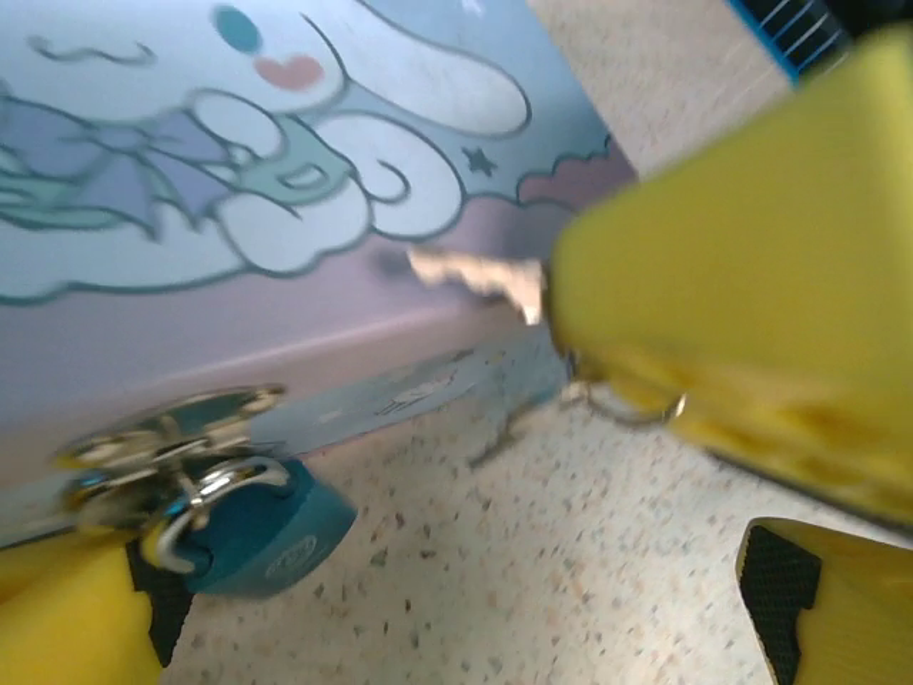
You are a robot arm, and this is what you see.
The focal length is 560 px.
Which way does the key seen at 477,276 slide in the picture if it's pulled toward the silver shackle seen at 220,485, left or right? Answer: Left.
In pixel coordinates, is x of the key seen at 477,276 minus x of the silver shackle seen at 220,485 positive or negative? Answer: Positive.
